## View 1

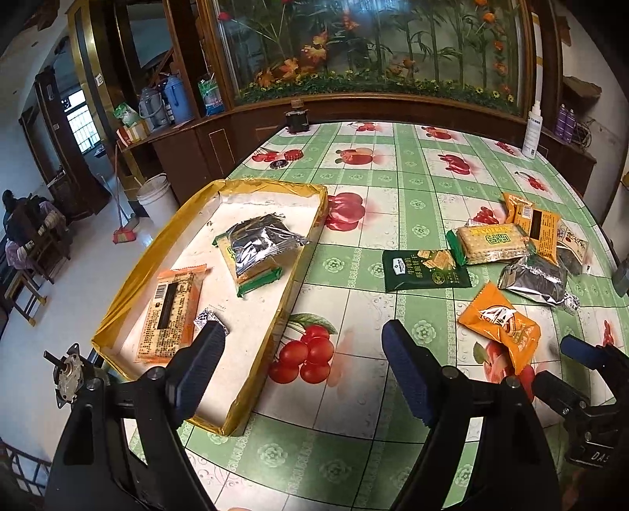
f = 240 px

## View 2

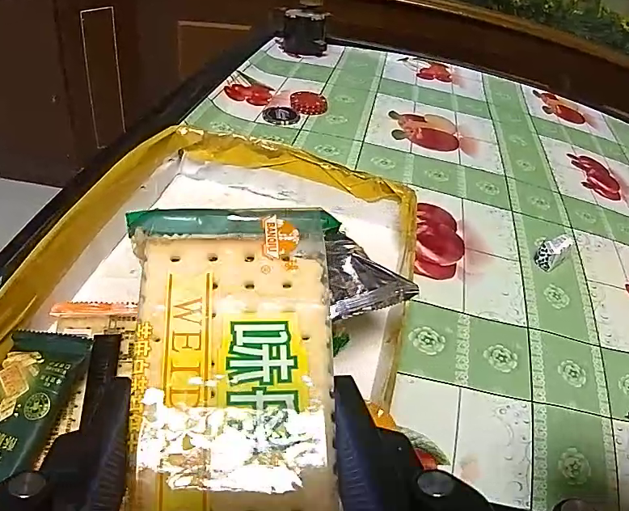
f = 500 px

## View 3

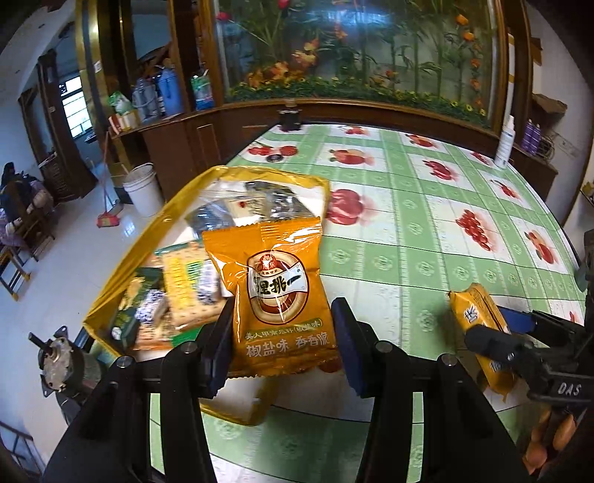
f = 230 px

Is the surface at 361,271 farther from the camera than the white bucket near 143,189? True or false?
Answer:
False
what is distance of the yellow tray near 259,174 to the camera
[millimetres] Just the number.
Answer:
329
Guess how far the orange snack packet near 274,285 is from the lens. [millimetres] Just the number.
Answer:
110
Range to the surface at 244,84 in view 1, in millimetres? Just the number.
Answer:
1163
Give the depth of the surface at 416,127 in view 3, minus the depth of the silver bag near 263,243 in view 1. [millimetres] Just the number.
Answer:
806
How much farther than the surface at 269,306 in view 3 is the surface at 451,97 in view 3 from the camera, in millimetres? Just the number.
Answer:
777
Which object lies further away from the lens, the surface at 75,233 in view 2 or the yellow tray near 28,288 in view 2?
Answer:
surface at 75,233 in view 2
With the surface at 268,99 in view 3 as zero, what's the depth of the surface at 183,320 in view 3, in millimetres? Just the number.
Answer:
-1009
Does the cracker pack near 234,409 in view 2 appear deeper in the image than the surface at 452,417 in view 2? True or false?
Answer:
False
